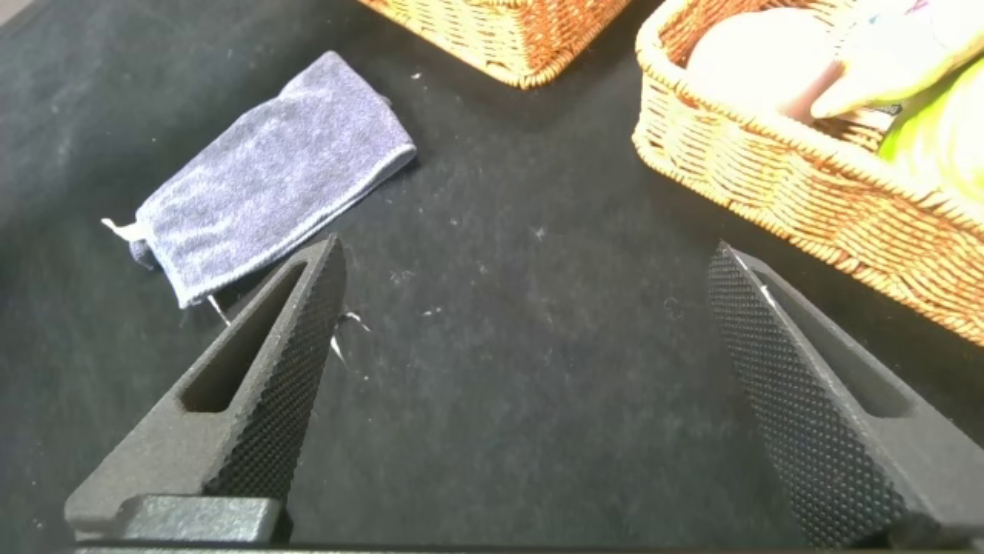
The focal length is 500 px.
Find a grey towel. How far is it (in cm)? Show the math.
Location: (305, 154)
Opposite edges: (160, 263), (380, 97)
Span in pixels = sqrt((380 - 160)^2 + (263 - 97)^2) = 276 px
Physical span: about 17.0 cm
Depth = focal length * physical span / span in pixels = 500 * 17.0 / 276 = 30.8 cm
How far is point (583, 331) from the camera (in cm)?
24.8
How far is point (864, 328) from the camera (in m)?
0.22
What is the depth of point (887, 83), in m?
0.19
